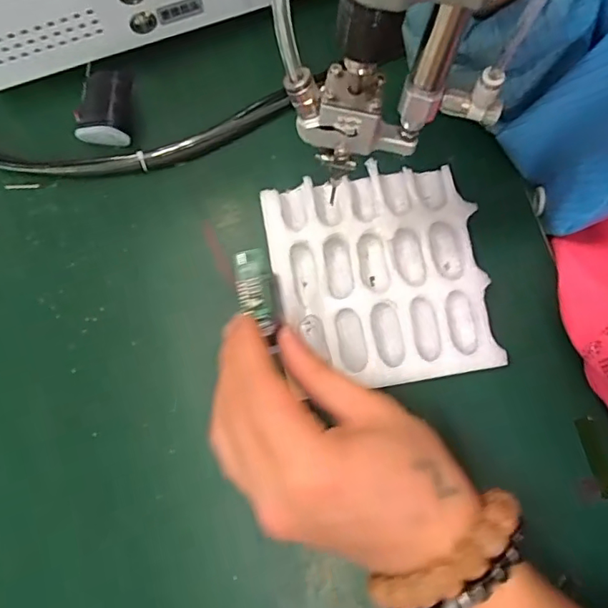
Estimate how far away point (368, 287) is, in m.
0.32
